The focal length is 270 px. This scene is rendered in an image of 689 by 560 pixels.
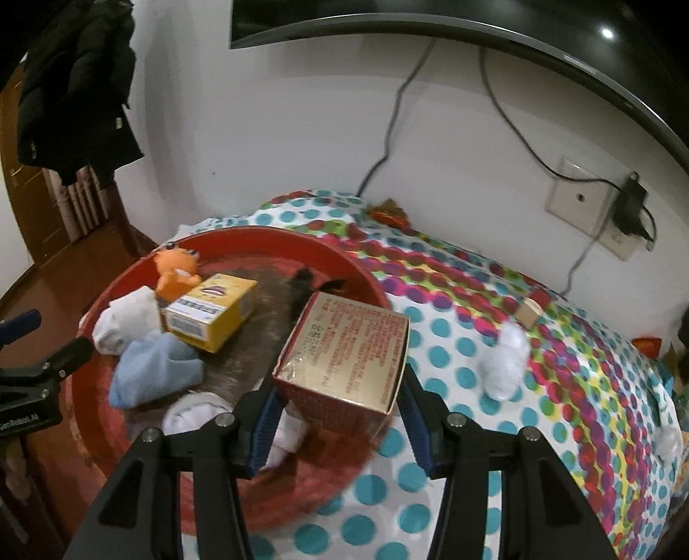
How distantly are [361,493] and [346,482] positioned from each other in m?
0.040

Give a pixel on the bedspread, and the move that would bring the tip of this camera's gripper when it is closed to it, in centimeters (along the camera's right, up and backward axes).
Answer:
[538,345], offset (23.9, -2.1, -12.0)

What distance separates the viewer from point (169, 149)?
2.159 ft

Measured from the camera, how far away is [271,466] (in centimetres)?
14.7

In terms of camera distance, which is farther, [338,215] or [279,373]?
[338,215]

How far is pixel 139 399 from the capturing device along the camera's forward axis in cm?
15.8

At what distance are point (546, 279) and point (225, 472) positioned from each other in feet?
1.490

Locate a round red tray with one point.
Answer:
[98, 413]

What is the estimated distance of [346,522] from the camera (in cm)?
13.2

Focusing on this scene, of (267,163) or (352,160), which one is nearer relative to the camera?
(352,160)

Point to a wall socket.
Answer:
(602, 206)

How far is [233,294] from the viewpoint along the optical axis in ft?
0.746

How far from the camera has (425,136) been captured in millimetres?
314

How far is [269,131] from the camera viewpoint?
444mm

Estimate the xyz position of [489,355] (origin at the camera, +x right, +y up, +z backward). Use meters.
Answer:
(0.137, -0.053, -0.210)

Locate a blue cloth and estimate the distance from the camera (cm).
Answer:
(150,370), 16.0 cm

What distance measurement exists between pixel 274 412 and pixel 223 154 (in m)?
0.664

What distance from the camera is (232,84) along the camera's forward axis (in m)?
0.403

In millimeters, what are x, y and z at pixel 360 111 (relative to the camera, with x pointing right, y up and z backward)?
(32, 290, -338)

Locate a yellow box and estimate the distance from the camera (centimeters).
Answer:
(210, 309), 19.9 centimeters

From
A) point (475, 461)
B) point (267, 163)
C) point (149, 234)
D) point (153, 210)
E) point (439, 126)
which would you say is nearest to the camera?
point (475, 461)

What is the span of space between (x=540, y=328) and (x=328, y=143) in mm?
436

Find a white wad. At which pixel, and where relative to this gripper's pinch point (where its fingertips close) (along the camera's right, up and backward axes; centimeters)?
[504, 357], offset (14.3, -1.6, -6.6)
